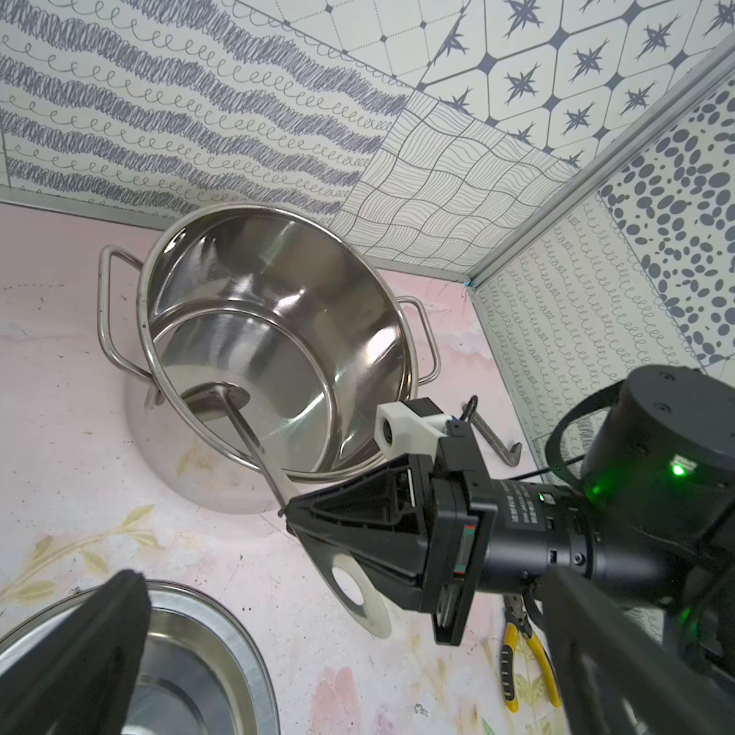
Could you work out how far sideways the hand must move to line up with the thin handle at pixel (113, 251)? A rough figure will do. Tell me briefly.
Roughly 7 inches left for the thin handle at pixel (113, 251).
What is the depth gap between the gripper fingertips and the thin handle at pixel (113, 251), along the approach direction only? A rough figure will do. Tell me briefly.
Something like 10 inches.
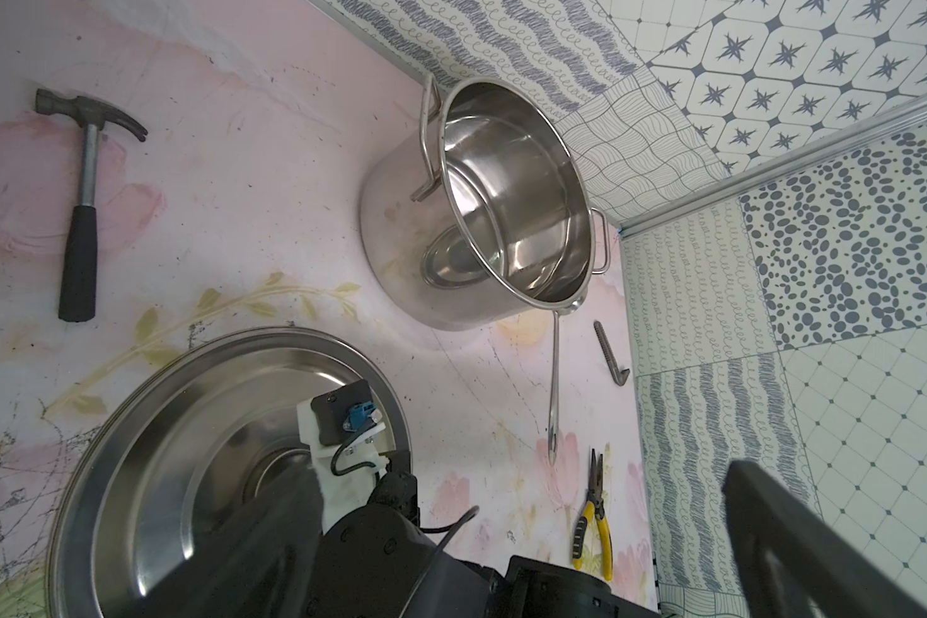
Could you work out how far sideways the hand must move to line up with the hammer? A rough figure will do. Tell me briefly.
Roughly 14 inches left for the hammer.
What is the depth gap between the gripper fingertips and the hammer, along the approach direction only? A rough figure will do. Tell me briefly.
Something like 11 inches.
